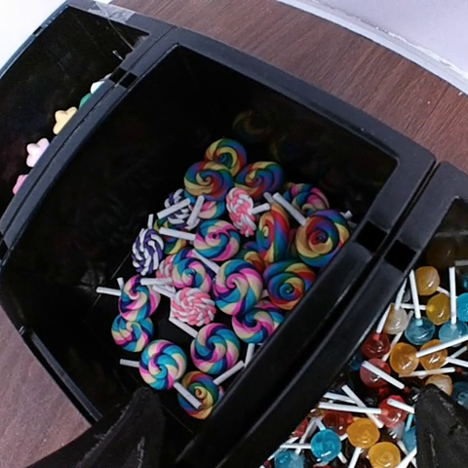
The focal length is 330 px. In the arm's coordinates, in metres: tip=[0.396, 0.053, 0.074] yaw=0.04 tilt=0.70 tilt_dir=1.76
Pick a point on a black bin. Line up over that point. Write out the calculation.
Black bin: pixel (175, 101)
Where the gripper would land: (287, 408)
Offset right in the image ≈ -0.050 m
Offset up in the image ≈ 0.124 m
Image right, in the arm's axes = (cos(yaw), sin(yaw)) = (cos(0.04), sin(0.04)) = (0.999, 0.040)
Image up, in the arm's axes = (-sin(yaw), cos(yaw)) = (-0.040, 0.999)
Move = offset right × image right + offset up × image up = -0.050 × (0.999, 0.040) + 0.124 × (-0.040, 0.999) = (-0.055, 0.122) m
Target = tip + move = (0.396, 0.053) + (-0.055, 0.122) = (0.341, 0.175) m
Distance to move = √((-0.055)² + 0.122²) = 0.134 m
Lined up before the move (within 0.02 m)? 0.134 ≥ 0.02, so no
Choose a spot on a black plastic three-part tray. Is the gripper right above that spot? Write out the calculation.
Black plastic three-part tray: pixel (53, 241)
Where the gripper would land: (287, 408)
Offset right in the image ≈ -0.104 m
Offset up in the image ≈ 0.059 m
Image right, in the arm's axes = (cos(yaw), sin(yaw)) = (cos(0.04), sin(0.04)) = (0.999, 0.040)
Image up, in the arm's axes = (-sin(yaw), cos(yaw)) = (-0.040, 0.999)
Move = offset right × image right + offset up × image up = -0.104 × (0.999, 0.040) + 0.059 × (-0.040, 0.999) = (-0.106, 0.055) m
Target = tip + move = (0.396, 0.053) + (-0.106, 0.055) = (0.290, 0.108) m
Distance to move = √((-0.106)² + 0.055²) = 0.119 m
Lined up (within 0.02 m)? 0.119 ≥ 0.02, so no
